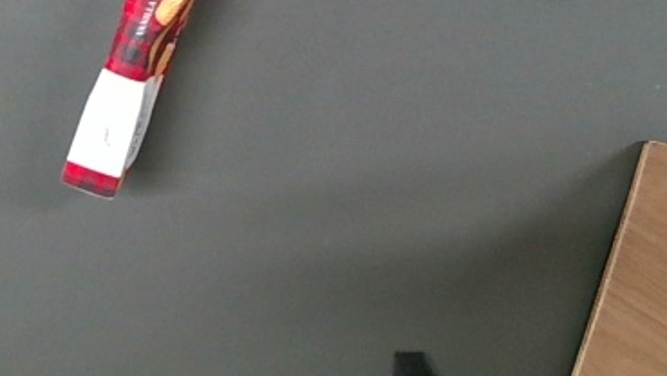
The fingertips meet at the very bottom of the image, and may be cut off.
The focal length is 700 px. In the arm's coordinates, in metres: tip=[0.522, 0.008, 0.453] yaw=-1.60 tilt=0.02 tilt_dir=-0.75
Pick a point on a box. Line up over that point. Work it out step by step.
Box: pixel (141, 49)
Where the gripper would land: (211, 116)
Offset right in the image ≈ -0.045 m
Offset up in the image ≈ 0.062 m
Image right, in the arm's axes = (cos(yaw), sin(yaw)) = (cos(-1.60), sin(-1.60)) = (-0.029, -1.000)
Image up, in the arm's axes = (-sin(yaw), cos(yaw)) = (1.000, -0.029)
Move = offset right × image right + offset up × image up = -0.045 × (-0.029, -1.000) + 0.062 × (1.000, -0.029) = (0.063, 0.043) m
Goal = tip + move = (0.522, 0.008) + (0.063, 0.043) = (0.585, 0.051) m
Length of the move = √(0.063² + 0.043²) = 0.076 m
Lined up to begin with (within 0.02 m)? 0.076 ≥ 0.02, so no
